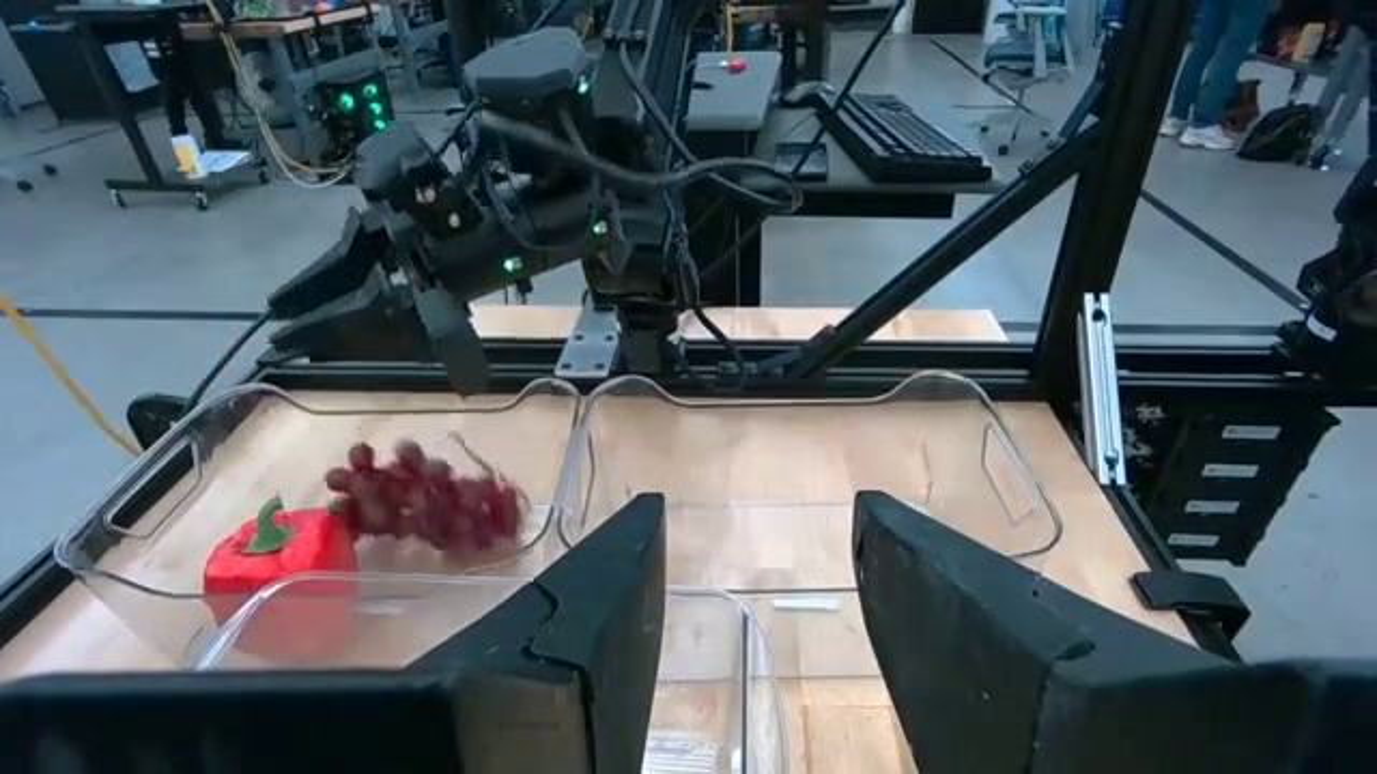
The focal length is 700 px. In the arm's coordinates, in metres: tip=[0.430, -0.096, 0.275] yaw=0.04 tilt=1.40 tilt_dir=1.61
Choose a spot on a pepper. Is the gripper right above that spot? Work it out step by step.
Pepper: pixel (289, 545)
Spot straight below the gripper: below the image
Error right in the image ≈ -0.237 m
Error up in the image ≈ 0.208 m
Image right, in the arm's axes = (cos(yaw), sin(yaw)) = (cos(0.04), sin(0.04)) = (0.999, 0.040)
Image up, in the arm's axes = (-sin(yaw), cos(yaw)) = (-0.040, 0.999)
Move = error right · image right + error up · image up = -0.237 · (0.999, 0.040) + 0.208 · (-0.040, 0.999) = (-0.245, 0.198) m
Goal = tip + move = (0.430, -0.096) + (-0.245, 0.198) = (0.185, 0.102) m
Length of the move = √((-0.245)² + 0.198²) = 0.315 m
Lined up (within 0.02 m)? 0.315 ≥ 0.02, so no
